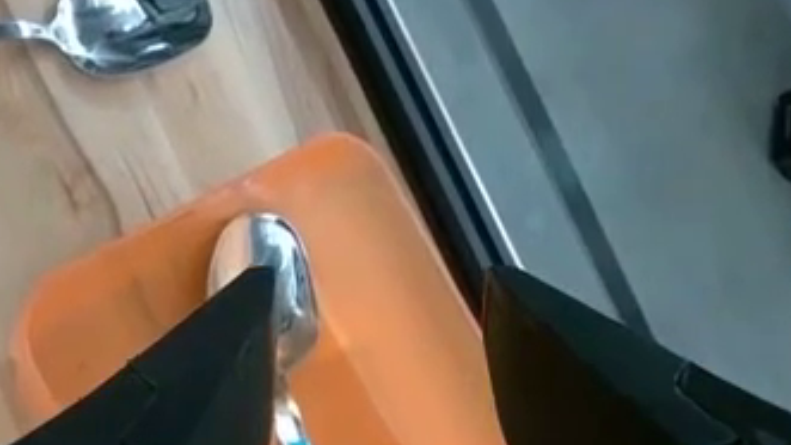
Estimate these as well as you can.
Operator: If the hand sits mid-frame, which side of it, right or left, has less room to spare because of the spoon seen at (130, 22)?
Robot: left
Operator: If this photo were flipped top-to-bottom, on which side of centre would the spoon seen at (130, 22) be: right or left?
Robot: left
